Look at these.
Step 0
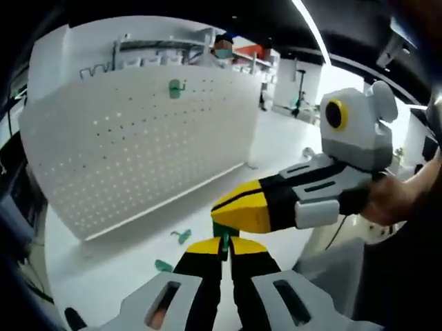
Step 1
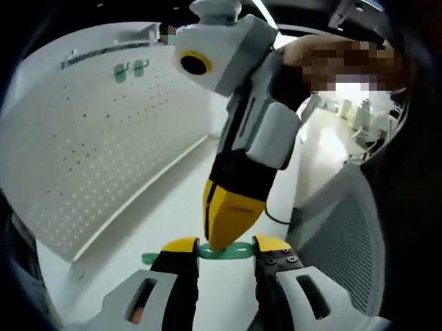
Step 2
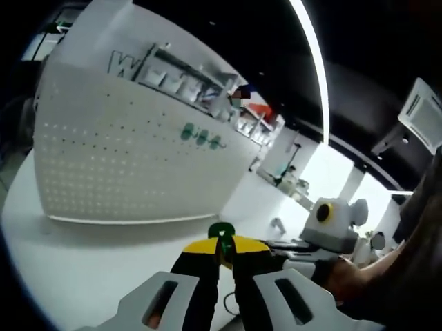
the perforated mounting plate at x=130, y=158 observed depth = 0.281 m
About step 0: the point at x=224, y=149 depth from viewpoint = 0.501 m
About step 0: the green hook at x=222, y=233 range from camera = 0.125 m
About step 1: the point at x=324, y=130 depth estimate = 2.625 m
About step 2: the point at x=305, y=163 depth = 4.988 m
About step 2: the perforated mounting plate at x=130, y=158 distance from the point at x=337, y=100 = 3.579 m
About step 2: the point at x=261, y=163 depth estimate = 5.469 m
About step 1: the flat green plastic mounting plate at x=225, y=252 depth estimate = 0.096 m
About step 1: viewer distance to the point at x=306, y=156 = 1.857 m
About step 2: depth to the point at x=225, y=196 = 0.626 m
